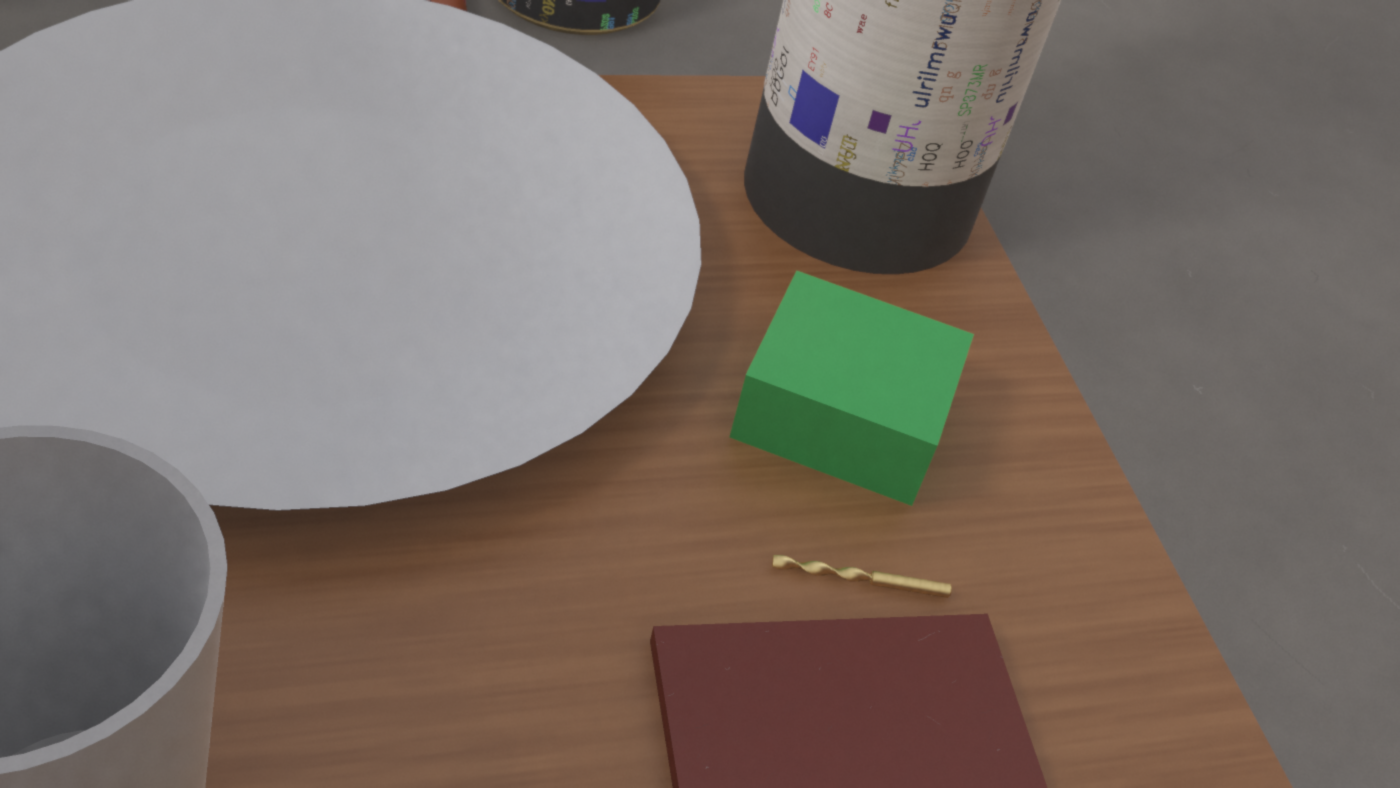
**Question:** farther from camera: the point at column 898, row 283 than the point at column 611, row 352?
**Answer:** Yes.

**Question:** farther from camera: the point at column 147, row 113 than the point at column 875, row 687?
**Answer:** Yes.

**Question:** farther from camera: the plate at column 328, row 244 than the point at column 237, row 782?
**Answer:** Yes.

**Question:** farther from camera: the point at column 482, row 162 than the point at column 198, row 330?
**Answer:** Yes.

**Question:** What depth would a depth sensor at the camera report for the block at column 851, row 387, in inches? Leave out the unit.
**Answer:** 17.2

